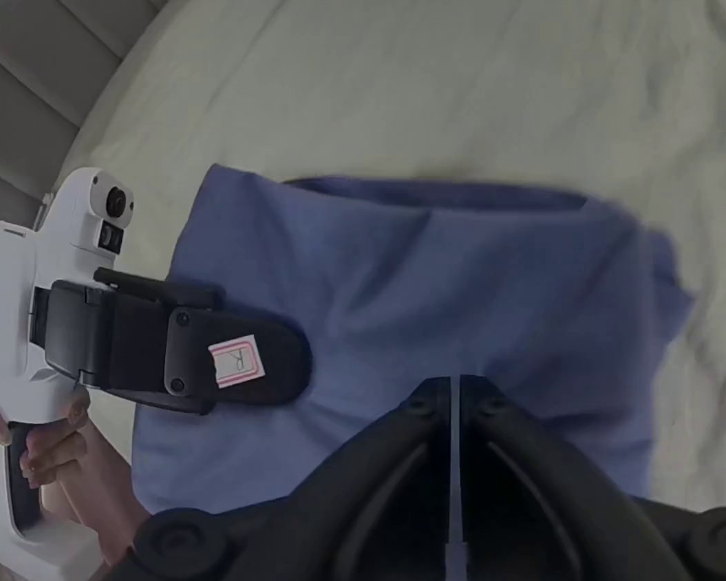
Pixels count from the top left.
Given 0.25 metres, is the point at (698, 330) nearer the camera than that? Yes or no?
yes
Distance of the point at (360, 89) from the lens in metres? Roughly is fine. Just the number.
0.23
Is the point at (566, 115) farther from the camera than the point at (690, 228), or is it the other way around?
point at (566, 115)
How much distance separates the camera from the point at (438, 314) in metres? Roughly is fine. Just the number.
0.16
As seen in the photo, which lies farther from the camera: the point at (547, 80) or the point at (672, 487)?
point at (547, 80)
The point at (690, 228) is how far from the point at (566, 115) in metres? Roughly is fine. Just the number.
0.08
